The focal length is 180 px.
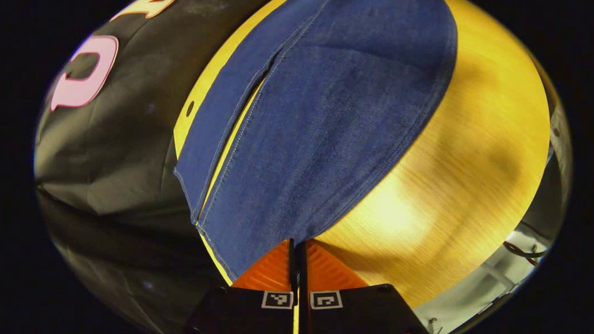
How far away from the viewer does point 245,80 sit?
254mm

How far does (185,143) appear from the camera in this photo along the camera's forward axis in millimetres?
385

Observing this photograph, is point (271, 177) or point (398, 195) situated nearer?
point (398, 195)

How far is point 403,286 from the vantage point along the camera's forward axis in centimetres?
8.3

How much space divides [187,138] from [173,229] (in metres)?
0.51

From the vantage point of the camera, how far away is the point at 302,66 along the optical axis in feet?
0.57

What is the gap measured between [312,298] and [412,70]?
17.4 cm

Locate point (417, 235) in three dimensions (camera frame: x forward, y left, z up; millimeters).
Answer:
(89, -77, -49)

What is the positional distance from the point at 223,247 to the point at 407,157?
0.25m

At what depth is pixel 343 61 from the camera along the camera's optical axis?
0.459 ft

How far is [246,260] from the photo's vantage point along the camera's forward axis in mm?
182

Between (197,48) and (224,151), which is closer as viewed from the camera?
(224,151)

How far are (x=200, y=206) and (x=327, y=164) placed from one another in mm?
262

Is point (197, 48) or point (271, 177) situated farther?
point (197, 48)

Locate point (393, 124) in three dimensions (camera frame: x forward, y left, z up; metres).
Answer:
(0.109, -0.066, 0.033)

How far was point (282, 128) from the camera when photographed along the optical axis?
181mm

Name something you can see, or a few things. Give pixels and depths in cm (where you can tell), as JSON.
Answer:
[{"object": "black cloth wall", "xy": [125, 149]}, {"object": "jeans", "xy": [323, 115], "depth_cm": 14.8}]

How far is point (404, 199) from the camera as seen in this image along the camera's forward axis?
100 millimetres
